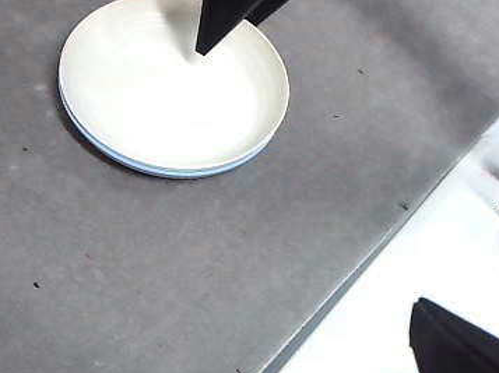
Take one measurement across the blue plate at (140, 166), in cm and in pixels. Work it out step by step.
True span ≈ 20.1 cm
Opposite edges: (66, 37), (273, 135)
Span in pixels = √((273 - 66)² + (135 - 37)²) = 229 px
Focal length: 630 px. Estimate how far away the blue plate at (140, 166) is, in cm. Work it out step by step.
Depth = focal length × true span / span in pixels = 630 × 20.1 / 229 = 55.3 cm
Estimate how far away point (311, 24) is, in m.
0.675
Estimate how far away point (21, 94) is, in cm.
55.3
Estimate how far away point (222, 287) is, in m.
0.479
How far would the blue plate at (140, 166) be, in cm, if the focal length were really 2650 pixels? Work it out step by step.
Depth = focal length × true span / span in pixels = 2650 × 20.1 / 229 = 232.6 cm
